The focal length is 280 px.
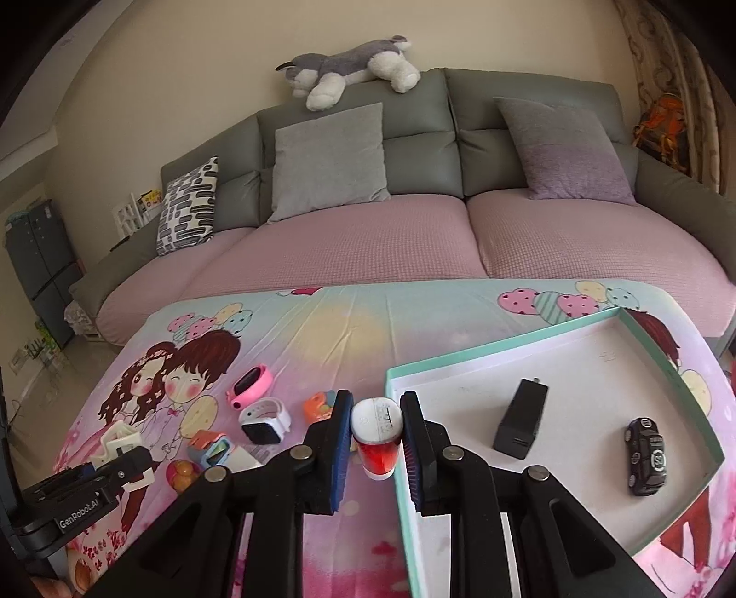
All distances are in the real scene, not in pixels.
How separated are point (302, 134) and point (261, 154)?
35.1 centimetres

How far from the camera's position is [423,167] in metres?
0.82

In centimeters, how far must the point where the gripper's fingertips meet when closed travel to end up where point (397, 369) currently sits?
13.0

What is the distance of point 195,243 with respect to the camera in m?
0.96

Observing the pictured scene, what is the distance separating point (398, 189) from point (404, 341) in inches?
27.51

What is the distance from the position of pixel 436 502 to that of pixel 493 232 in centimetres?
60.2

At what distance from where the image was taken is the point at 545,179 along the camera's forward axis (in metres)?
0.60

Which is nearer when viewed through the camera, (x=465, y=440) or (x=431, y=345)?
(x=465, y=440)

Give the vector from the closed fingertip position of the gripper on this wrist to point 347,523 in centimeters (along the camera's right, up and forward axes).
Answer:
(-2.1, -12.0, 5.4)

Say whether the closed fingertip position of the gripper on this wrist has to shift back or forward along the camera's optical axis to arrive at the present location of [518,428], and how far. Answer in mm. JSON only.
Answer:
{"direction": "forward", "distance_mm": 42}

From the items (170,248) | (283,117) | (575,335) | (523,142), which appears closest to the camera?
(575,335)

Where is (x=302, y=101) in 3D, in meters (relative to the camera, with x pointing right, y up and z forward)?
(-0.280, 0.886, 0.837)

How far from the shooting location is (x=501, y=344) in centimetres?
25.4

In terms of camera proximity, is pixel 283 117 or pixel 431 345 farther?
pixel 283 117

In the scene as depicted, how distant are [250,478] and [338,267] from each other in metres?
0.48

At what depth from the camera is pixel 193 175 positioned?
3.000 ft

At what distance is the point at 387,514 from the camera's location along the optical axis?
0.602 feet

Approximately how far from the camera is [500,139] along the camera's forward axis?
28.21 inches

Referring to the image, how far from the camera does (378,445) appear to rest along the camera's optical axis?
3.88 inches

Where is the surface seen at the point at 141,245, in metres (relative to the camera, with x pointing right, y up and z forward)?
(-1.237, 0.424, 1.095)

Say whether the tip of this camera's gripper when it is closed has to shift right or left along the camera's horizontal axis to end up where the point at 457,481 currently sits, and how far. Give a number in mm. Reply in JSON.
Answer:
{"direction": "right", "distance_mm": 22}

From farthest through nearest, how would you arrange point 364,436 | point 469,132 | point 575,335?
point 469,132 → point 575,335 → point 364,436

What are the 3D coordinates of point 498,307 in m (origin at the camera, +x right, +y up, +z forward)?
(0.158, 0.022, 0.333)

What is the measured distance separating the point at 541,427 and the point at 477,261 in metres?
0.36

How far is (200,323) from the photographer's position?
450 mm

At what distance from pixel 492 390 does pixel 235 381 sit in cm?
29.9

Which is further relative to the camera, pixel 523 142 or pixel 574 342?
pixel 523 142
